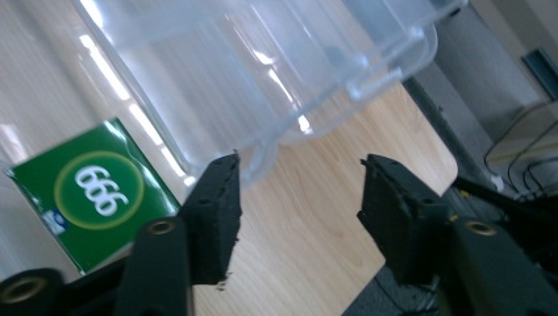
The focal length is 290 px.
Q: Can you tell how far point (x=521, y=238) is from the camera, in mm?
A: The depth of point (x=521, y=238) is 1069 mm.
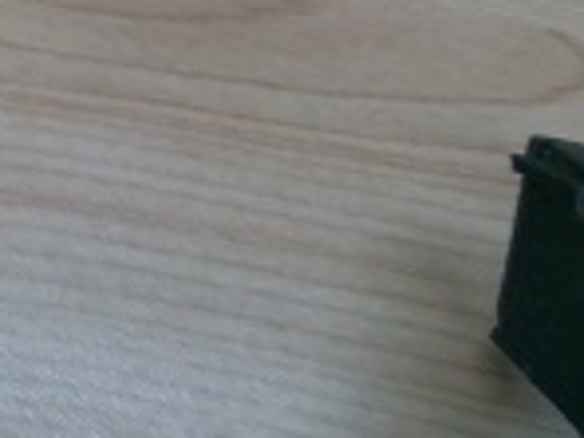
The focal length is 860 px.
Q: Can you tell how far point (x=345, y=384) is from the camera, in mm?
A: The depth of point (x=345, y=384) is 110 mm.
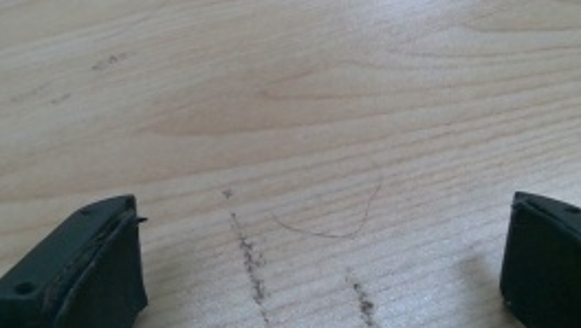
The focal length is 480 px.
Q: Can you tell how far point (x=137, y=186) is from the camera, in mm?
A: The depth of point (x=137, y=186) is 119 mm.
